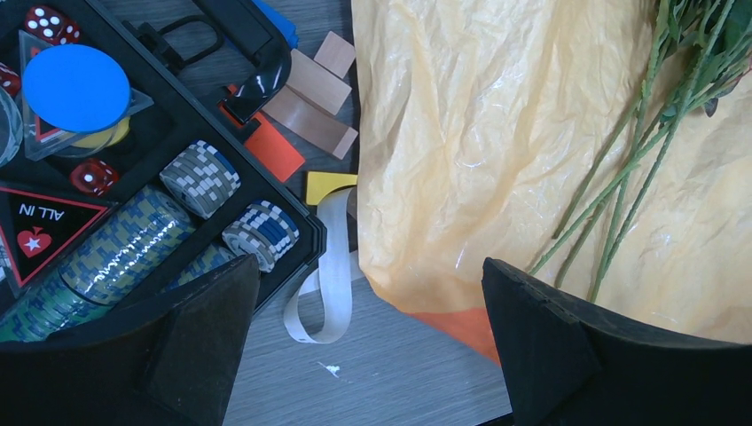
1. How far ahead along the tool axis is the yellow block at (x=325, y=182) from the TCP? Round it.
about 12 cm
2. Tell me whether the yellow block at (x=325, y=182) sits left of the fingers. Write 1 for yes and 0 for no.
1
